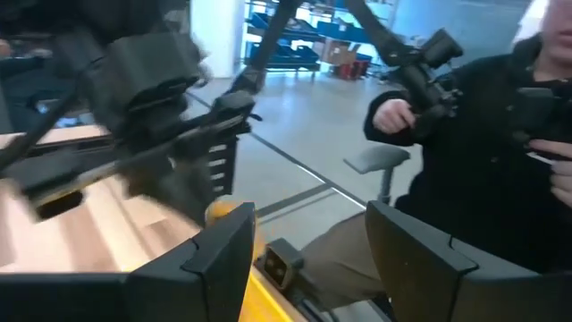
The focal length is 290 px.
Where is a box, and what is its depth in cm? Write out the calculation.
Position in the image: (336, 52)
Edges: (313, 48), (356, 55)
Size in the image = √((356 − 313)² + (55 − 48)²) = 44 px
True size ≈ 84.6 cm
Depth = focal length × true size / size in the image = 290 × 84.6 / 44 = 557.6 cm
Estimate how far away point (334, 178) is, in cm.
242.4
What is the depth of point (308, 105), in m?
4.257
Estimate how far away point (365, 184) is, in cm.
239.2
